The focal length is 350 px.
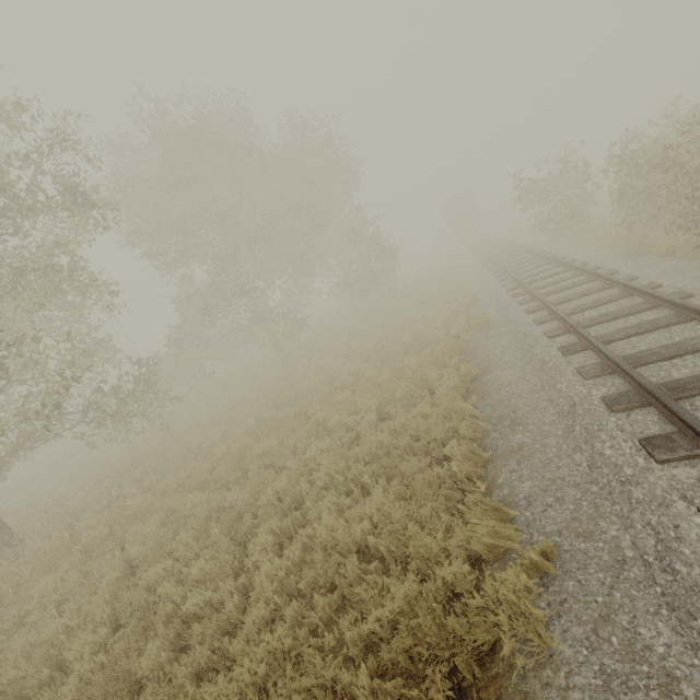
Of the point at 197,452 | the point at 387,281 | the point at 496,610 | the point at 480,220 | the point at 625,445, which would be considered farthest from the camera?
the point at 480,220

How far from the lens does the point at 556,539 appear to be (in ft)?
11.5

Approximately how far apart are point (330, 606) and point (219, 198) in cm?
1913

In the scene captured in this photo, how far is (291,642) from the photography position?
390 centimetres

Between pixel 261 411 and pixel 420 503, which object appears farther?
pixel 261 411

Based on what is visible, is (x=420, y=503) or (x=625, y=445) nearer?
(x=625, y=445)

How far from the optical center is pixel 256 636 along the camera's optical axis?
13.2 feet

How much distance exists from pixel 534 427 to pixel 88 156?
10.9 meters

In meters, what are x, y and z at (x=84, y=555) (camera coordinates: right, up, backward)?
(-6.02, -4.65, -7.94)

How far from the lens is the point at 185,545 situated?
21.6 feet

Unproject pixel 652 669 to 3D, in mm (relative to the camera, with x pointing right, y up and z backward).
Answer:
(2061, -2180, -2385)

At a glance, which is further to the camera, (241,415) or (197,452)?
(241,415)

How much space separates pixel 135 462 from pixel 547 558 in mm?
13517

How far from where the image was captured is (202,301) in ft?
53.1

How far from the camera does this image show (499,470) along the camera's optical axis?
15.9 ft

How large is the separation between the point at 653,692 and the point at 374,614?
2.32 m

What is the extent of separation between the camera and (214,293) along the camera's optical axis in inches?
667

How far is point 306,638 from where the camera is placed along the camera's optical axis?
4.14 m

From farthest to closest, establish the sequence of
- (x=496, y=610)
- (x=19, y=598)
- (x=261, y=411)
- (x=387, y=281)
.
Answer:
1. (x=387, y=281)
2. (x=261, y=411)
3. (x=19, y=598)
4. (x=496, y=610)

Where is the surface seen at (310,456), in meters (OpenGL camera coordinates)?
(-0.84, -2.25, -7.38)

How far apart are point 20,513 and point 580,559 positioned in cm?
1657

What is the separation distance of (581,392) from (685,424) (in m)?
1.47

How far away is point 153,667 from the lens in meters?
4.39
